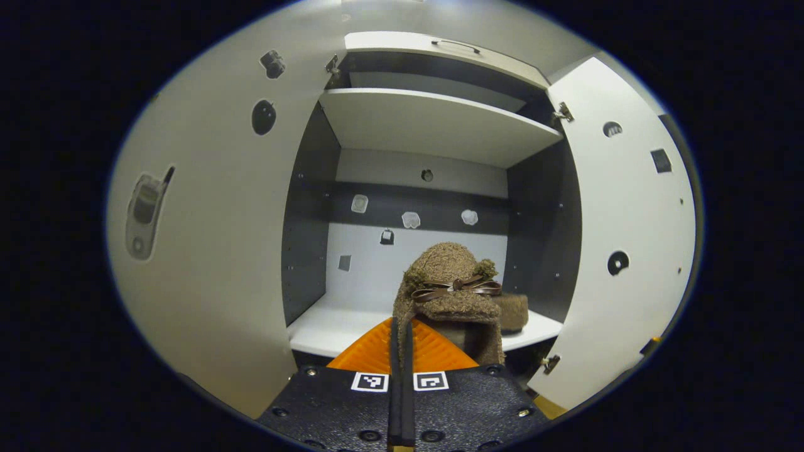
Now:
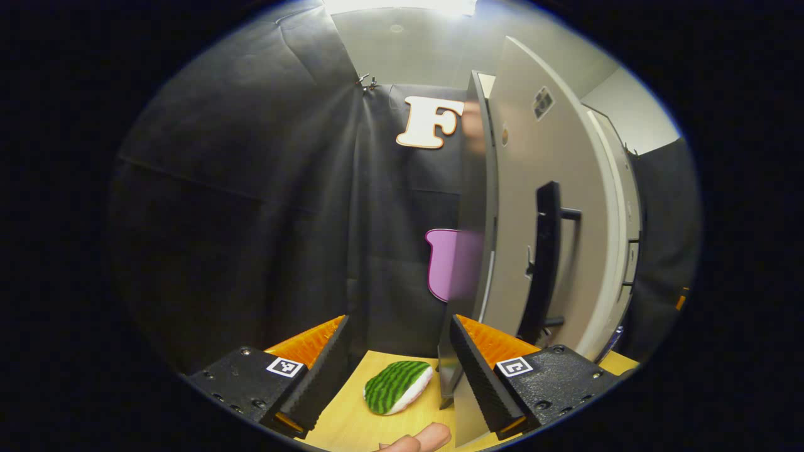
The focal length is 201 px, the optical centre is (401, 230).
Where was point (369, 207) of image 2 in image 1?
hidden
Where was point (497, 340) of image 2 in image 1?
moved
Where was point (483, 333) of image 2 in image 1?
moved
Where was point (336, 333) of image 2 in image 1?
on the gripper
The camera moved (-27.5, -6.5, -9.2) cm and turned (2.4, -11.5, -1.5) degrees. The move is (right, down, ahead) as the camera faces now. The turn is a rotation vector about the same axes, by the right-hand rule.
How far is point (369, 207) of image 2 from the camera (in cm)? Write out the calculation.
Match in image 1: hidden, so can't triangulate
Depth ≈ 69.2 cm
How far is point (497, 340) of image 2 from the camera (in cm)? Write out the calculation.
Match in image 1: it moved, so can't triangulate
Depth ≈ 9.3 cm
